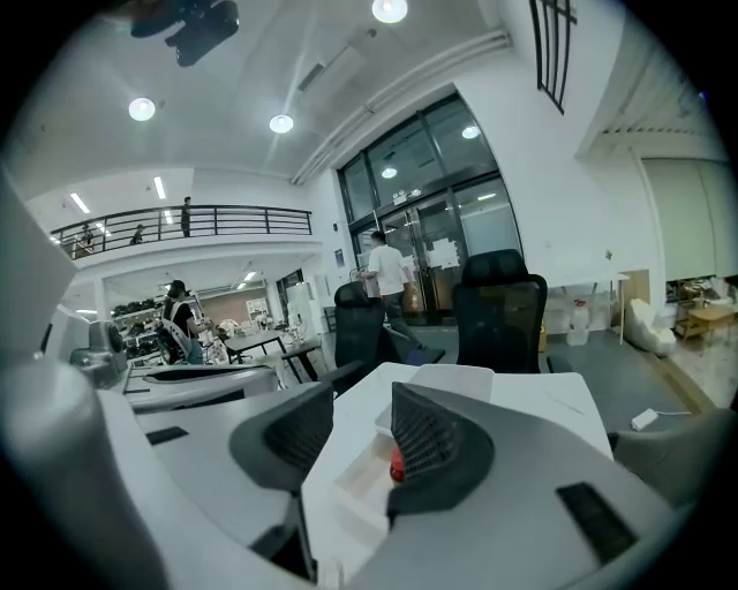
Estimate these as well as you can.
Operator: How far away from the viewer does the spot at pixel (401, 228) sit?
Robot: 348 centimeters
Operator: Check whether the spot at pixel (302, 308) lies at a greater depth than the spot at pixel (315, 373). Reply YES or NO.
Robot: YES
Operator: What's farther from the viewpoint: the spot at pixel (225, 311) or the spot at pixel (330, 140)?
Robot: the spot at pixel (225, 311)
Operator: how far away is the spot at pixel (419, 307) from the camera in this shot
Robot: 354 centimeters
Operator: Camera-to-spot at pixel (453, 234) range?
Robot: 287 centimeters
